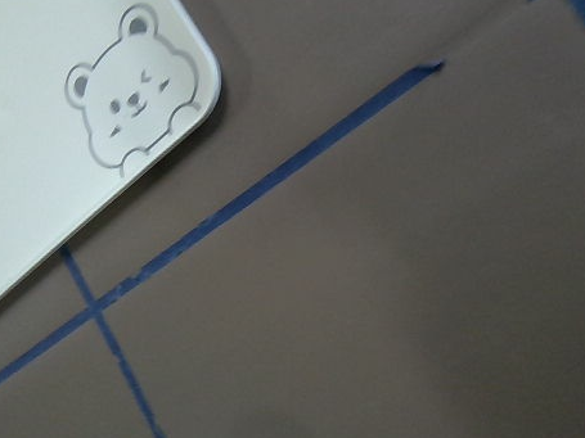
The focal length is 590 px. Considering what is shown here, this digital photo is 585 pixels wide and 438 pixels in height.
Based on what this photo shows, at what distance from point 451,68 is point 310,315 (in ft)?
0.59

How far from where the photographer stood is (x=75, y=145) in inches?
18.40

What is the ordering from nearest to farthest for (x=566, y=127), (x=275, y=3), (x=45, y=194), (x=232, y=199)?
1. (x=566, y=127)
2. (x=275, y=3)
3. (x=232, y=199)
4. (x=45, y=194)

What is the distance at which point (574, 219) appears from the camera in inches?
13.34

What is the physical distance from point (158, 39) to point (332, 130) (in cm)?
15.0

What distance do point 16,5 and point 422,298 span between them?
39.9 cm

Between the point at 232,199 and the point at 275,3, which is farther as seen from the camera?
the point at 232,199

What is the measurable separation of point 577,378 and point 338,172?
181mm

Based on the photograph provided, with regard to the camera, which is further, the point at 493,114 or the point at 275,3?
the point at 275,3

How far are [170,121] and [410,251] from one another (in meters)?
0.20

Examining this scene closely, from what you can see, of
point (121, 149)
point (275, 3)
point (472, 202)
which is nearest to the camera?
point (472, 202)

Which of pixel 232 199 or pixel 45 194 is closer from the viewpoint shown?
pixel 232 199

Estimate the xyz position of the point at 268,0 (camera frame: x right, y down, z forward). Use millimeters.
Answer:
(-16, -147, 395)

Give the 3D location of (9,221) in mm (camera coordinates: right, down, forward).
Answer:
(-245, 2, 502)

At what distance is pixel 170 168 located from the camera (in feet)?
1.43

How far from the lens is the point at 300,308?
407mm

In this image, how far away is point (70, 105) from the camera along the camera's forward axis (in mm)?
466

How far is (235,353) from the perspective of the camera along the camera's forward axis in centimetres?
42.9

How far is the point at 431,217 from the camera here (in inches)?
14.49

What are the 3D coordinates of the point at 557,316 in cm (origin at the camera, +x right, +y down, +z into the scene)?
(14.9, 5.5, 34.7)

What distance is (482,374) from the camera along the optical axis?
0.36 m

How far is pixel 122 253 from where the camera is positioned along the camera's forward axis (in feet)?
1.51

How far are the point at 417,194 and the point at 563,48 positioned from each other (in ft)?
0.37
